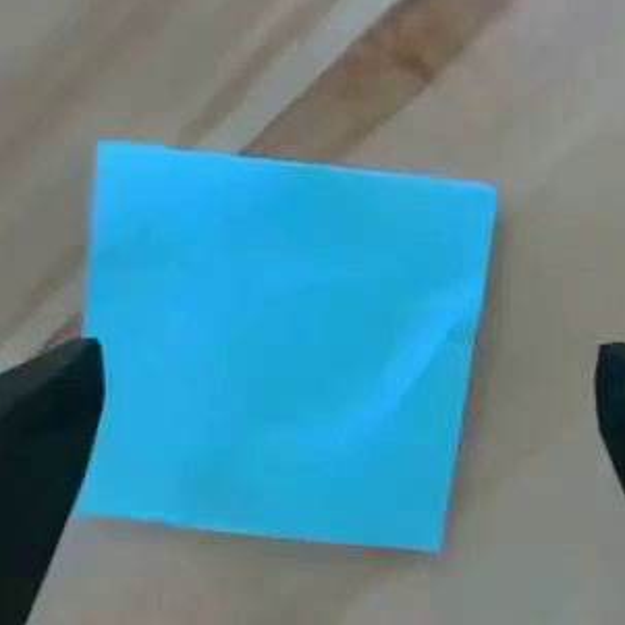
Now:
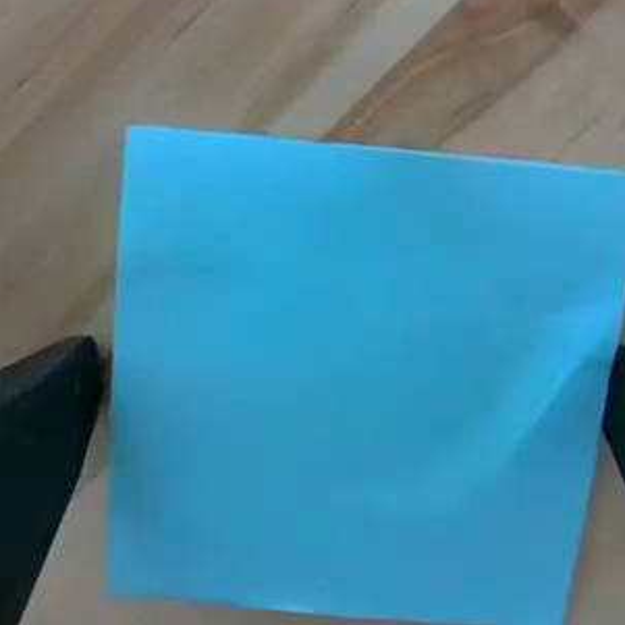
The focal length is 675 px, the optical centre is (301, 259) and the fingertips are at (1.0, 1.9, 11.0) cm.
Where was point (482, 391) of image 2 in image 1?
[369, 349]
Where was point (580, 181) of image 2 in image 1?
[446, 192]
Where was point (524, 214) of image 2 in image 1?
[397, 214]
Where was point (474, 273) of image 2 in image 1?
[360, 257]
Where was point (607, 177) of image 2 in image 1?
[467, 189]
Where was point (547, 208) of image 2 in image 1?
[415, 209]
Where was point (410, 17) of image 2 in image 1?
[305, 64]
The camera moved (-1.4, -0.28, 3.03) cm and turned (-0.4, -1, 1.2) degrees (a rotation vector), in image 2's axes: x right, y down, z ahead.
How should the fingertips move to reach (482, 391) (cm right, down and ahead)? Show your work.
Match in image 1: (369, 349)
Lens distortion: small
With the camera's turn undone = (369, 349) rotated by (0.4, 1, -1.2) degrees = (383, 343)
Parallax in x = 383 − 482 = -99 px
Pixels from centre = 383 − 301 = 82 px
Depth = (focal length × move right − pixels from centre × move ahead) / parallax = (675 × (-1.4) − 82 × 3.03) / (-99) = (-945 − 248.46) / (-99) = -1193.46 / (-99) = 12.1 cm
Right of the camera = (x − centre x) × depth / focal length = (482 − 301) × 12.1 / 675 = 3.2 cm
Down from the camera = (y − centre y) × depth / focal length = (391 − 259) × 12.1 / 675 = 2.4 cm
Offset = (right, down, depth) − fingertips = (3.2, 2.4, 12.1) − (1.0, 1.9, 11.0) = (2.2, 0.5, 1.1) cm
Between the fingers? maybe
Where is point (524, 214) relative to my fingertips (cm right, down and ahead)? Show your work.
Match in image 1: (397, 214)
Lens distortion: small
With the camera's turn undone = (397, 214) rotated by (0.4, 1, -1.2) degrees = (408, 207)
Parallax in x = 408 − 524 = -116 px
Pixels from centre = 408 − 301 = 107 px
Depth = (focal length × move right − pixels from centre × move ahead) / parallax = (675 × (-1.4) − 107 × 3.03) / (-116) = (-945 − 324.21) / (-116) = -1269.21 / (-116) = 10.9 cm
Right of the camera = (x − centre x) × depth / focal length = (524 − 301) × 10.9 / 675 = 3.6 cm
Down from the camera = (y − centre y) × depth / focal length = (214 − 259) × 10.9 / 675 = -0.7 cm
Offset = (right, down, depth) − fingertips = (3.6, -0.7, 10.9) − (1.0, 1.9, 11.0) = (2.6, -2.6, -0.1) cm
Between the fingers? no
